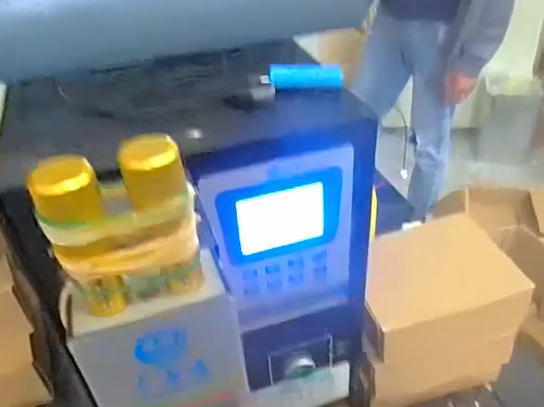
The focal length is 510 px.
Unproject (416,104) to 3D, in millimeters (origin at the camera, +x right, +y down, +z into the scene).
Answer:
(441, -298, 1564)

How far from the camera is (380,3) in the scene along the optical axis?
4.995 ft

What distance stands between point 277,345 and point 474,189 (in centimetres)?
137.2

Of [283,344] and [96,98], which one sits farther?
[283,344]

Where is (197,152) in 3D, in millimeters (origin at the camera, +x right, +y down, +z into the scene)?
(-44, -30, 314)

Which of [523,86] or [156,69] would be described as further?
[523,86]

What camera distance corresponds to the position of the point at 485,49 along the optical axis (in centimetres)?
127.7

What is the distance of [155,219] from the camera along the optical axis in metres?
0.199

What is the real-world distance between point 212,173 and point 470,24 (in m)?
1.131

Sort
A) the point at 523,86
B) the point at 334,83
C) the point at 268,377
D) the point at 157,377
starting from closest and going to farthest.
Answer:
1. the point at 157,377
2. the point at 334,83
3. the point at 268,377
4. the point at 523,86

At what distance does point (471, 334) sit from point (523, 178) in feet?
6.105

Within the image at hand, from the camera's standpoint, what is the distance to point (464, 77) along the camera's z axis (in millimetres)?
1315

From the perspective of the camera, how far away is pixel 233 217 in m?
0.346

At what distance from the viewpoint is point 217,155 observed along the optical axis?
1.052 feet

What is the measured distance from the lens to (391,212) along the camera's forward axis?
0.993m

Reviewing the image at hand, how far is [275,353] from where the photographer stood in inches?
17.42

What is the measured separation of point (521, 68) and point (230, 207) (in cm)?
214.0

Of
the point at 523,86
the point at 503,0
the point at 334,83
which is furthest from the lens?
the point at 523,86

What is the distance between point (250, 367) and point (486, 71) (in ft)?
6.895

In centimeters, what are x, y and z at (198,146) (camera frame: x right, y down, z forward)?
(-4.4, -3.4, 31.4)

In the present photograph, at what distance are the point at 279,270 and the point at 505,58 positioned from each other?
2.090 m

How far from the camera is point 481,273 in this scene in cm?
50.3
